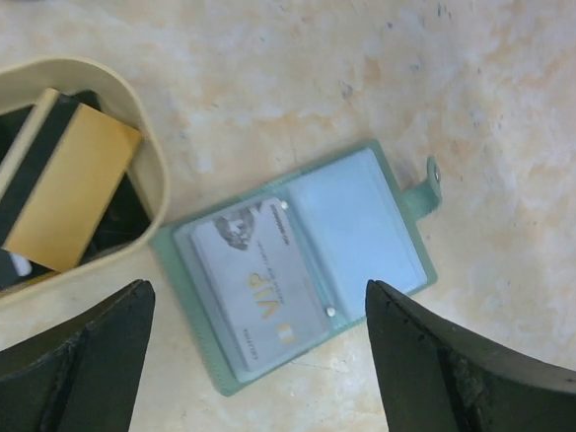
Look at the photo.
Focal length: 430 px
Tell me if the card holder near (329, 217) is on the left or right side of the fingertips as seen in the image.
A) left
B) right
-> B)
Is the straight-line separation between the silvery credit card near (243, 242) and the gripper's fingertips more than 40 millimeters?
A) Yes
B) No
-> A)
